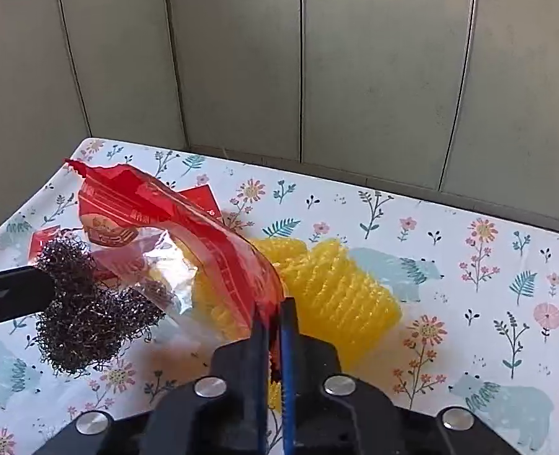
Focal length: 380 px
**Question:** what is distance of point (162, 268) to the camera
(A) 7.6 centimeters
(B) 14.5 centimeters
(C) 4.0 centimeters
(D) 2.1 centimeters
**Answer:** B

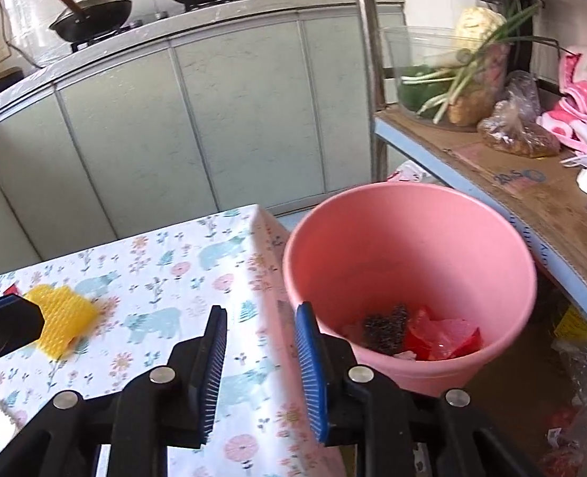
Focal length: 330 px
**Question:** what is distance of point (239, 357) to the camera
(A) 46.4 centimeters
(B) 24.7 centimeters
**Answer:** B

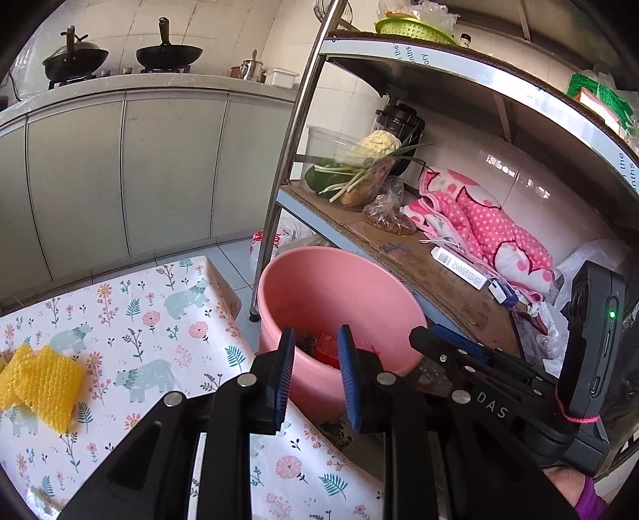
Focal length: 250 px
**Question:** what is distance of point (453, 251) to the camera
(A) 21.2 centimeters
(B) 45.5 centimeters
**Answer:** B

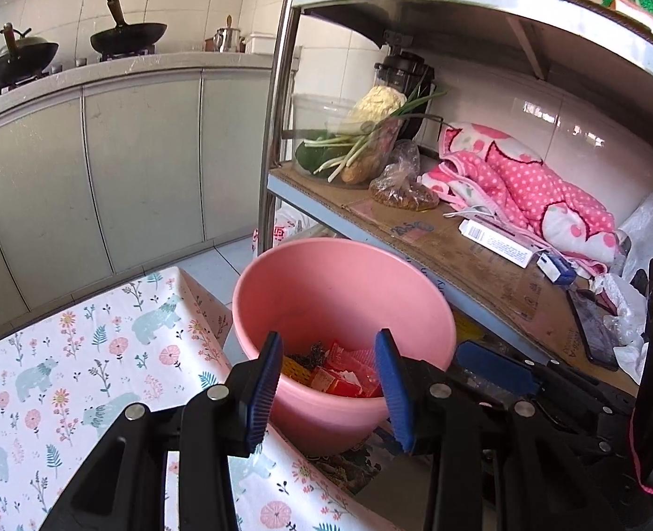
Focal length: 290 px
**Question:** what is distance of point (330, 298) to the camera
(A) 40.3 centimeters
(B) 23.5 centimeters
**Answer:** A

